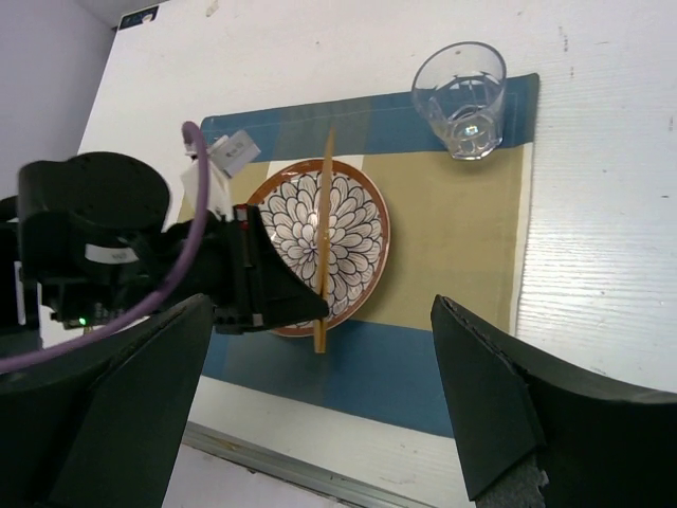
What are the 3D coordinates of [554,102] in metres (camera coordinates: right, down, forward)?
(0.218, -0.159, 0.413)

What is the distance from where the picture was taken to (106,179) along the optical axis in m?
0.22

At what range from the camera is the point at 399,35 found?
1.715 ft

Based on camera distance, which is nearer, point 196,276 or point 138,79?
point 196,276

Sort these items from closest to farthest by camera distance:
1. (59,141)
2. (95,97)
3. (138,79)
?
1. (138,79)
2. (59,141)
3. (95,97)

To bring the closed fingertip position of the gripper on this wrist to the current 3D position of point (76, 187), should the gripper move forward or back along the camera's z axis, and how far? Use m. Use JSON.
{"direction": "forward", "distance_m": 0.058}

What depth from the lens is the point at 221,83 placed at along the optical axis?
2.133 ft

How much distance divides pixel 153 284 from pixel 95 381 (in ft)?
0.63

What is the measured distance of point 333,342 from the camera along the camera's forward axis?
1.473ft

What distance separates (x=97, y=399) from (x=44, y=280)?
0.19 meters

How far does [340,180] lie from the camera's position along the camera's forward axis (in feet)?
1.57

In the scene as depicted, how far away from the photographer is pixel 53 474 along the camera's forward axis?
6.9 centimetres

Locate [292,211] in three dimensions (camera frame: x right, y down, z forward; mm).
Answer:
(-57, -60, 511)

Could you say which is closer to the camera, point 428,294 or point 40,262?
point 40,262

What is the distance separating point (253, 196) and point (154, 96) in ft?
1.20

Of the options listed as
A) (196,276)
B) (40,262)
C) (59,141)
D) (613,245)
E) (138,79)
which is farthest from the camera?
(59,141)

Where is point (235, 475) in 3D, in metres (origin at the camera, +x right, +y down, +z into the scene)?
(-0.116, 0.241, 0.459)

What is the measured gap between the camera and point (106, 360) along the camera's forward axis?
8.6 centimetres

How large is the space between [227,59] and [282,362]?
490 mm

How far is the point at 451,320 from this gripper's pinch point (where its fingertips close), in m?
0.05

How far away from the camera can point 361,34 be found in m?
0.55

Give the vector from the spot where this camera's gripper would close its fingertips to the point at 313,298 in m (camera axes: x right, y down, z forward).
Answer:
(-0.016, 0.018, 0.226)

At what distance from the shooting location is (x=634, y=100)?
38.2 centimetres

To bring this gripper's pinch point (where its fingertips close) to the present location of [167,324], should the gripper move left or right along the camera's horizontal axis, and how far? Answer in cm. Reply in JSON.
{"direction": "left", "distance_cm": 4.1}

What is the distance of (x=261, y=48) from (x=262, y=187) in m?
0.27

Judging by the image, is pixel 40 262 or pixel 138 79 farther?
pixel 138 79
